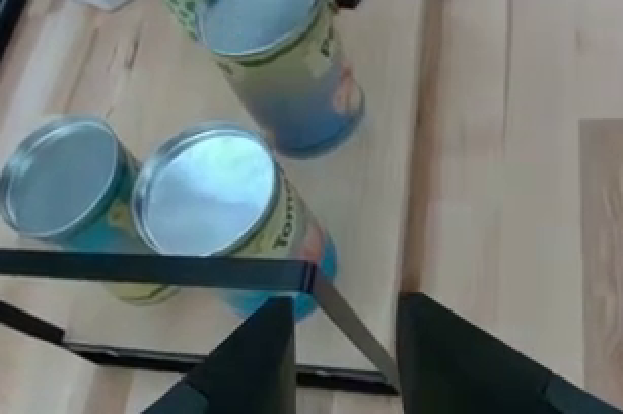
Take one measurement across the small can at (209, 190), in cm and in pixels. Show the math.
Real size ≈ 7.7 cm
Endpoints: (137, 179), (305, 205)
Size in the image = √((305 - 137)² + (205 - 179)²) = 170 px
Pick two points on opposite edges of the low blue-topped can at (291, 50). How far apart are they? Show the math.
Real size ≈ 6.1 cm
Endpoints: (233, 89), (333, 22)
Size in the image = √((333 - 233)² + (89 - 22)²) = 120 px
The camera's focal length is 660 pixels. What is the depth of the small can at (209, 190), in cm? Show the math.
Depth = focal length × real size / size in the image = 660 × 7.7 / 170 = 29.9 cm
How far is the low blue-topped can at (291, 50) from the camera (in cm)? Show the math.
Depth = focal length × real size / size in the image = 660 × 6.1 / 120 = 33.5 cm
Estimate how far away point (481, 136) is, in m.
0.420
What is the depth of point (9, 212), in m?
0.324
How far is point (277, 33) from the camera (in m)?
0.323
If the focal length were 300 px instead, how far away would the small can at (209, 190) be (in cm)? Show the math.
Depth = focal length × real size / size in the image = 300 × 7.7 / 170 = 13.6 cm
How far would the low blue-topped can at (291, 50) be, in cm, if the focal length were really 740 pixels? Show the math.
Depth = focal length × real size / size in the image = 740 × 6.1 / 120 = 37.6 cm
